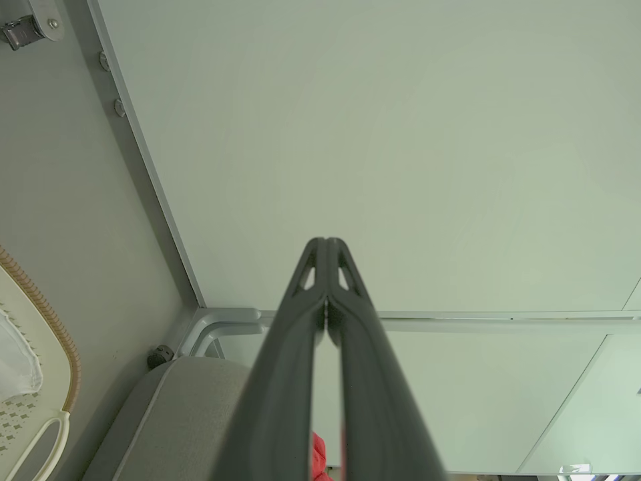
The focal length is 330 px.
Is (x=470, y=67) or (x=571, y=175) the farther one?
(x=571, y=175)

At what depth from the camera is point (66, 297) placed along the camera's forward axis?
0.575 metres

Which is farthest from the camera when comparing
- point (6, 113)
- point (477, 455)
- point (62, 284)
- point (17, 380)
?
point (477, 455)

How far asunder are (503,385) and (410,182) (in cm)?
79.0

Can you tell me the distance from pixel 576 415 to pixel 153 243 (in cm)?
147.1

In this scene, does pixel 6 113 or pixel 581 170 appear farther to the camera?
pixel 581 170

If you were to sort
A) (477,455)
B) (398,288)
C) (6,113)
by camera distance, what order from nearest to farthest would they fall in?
(6,113), (398,288), (477,455)

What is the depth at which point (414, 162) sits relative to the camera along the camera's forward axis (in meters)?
0.651

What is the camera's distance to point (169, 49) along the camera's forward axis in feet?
1.844

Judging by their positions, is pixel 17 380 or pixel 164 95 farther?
pixel 164 95

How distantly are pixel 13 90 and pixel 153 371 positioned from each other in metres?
0.599

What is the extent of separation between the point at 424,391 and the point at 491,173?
76.9 cm

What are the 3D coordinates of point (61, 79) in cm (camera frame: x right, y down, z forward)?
(-46.4, -28.9, 54.9)

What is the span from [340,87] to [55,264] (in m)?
0.594

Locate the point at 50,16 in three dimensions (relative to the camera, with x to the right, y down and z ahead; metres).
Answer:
(-0.402, -0.333, 0.445)

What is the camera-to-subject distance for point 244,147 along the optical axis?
66.1 centimetres

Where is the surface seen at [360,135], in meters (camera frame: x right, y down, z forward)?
(0.078, -0.205, 0.630)

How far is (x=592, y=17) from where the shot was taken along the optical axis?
0.475 metres

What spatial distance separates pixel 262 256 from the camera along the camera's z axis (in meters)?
0.826

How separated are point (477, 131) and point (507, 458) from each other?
1399mm

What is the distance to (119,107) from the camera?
2.186 ft

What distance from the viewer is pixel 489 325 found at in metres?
0.890

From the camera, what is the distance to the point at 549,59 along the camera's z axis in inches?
20.29
